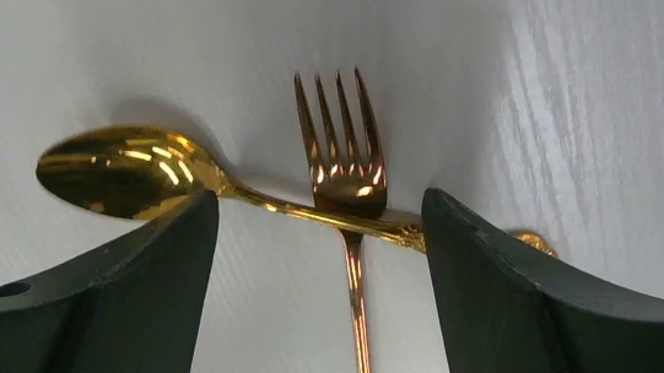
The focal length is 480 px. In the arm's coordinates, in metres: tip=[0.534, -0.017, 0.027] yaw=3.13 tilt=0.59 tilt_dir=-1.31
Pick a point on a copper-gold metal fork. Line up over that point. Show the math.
Copper-gold metal fork: pixel (351, 190)
Going straight down, the gripper lands at: (319, 200)
Error right in the picture ≈ 0.010 m
Error up in the picture ≈ 0.004 m
Picture right, in the arm's axes = (cos(yaw), sin(yaw)) = (cos(3.13), sin(3.13)) = (-1.000, 0.012)
Picture up, in the arm's axes = (-sin(yaw), cos(yaw)) = (-0.012, -1.000)
Move = error right × picture right + error up × picture up = 0.010 × (-1.000, 0.012) + 0.004 × (-0.012, -1.000) = (-0.010, -0.004) m
New position = tip + move = (0.534, -0.017) + (-0.010, -0.004) = (0.524, -0.021) m
Length of the move = √((-0.010)² + (-0.004)²) = 0.011 m
Lined up to begin with (within 0.02 m)? 0.011 < 0.02, so yes
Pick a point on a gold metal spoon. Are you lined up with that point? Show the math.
Gold metal spoon: pixel (124, 172)
Going straight down, the gripper lands at: (319, 200)
Error right in the picture ≈ -0.056 m
Error up in the picture ≈ 0.010 m
Picture right, in the arm's axes = (cos(yaw), sin(yaw)) = (cos(3.13), sin(3.13)) = (-1.000, 0.012)
Picture up, in the arm's axes = (-sin(yaw), cos(yaw)) = (-0.012, -1.000)
Move = error right × picture right + error up × picture up = -0.056 × (-1.000, 0.012) + 0.010 × (-0.012, -1.000) = (0.056, -0.011) m
New position = tip + move = (0.534, -0.017) + (0.056, -0.011) = (0.590, -0.028) m
Length of the move = √(0.056² + (-0.011)²) = 0.057 m
Lined up (within 0.02 m)? 0.057 ≥ 0.02, so no
